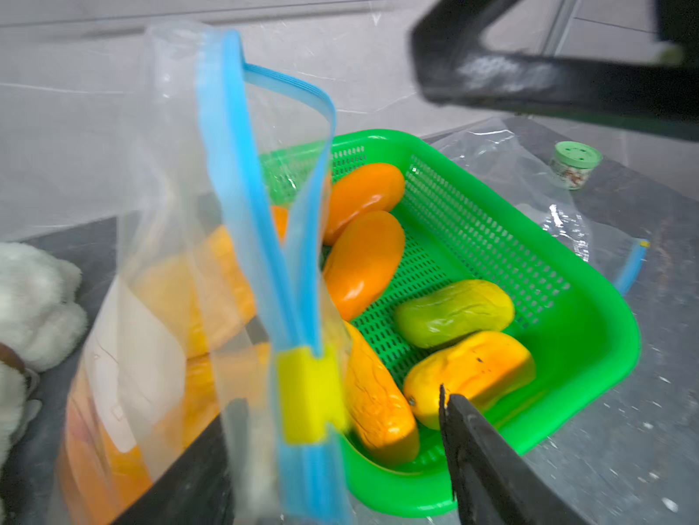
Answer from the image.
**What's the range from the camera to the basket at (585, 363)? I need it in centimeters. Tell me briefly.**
Somewhere near 22.0 cm.

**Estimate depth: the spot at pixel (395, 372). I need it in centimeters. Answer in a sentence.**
The depth is 29.8 cm.

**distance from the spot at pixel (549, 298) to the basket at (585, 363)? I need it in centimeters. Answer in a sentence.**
I get 7.5 cm.

